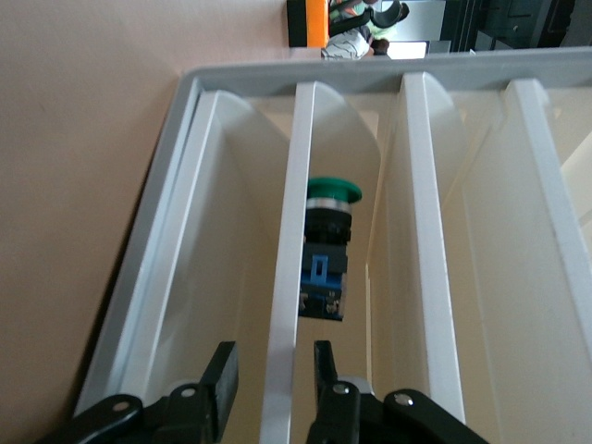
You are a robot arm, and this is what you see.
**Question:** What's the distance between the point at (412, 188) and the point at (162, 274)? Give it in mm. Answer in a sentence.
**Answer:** That's roughly 137 millimeters.

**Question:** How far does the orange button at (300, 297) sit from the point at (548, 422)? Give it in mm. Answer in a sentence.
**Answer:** This photo doesn't show any orange button.

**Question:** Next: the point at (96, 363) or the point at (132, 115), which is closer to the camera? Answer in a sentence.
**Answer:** It's the point at (96, 363).

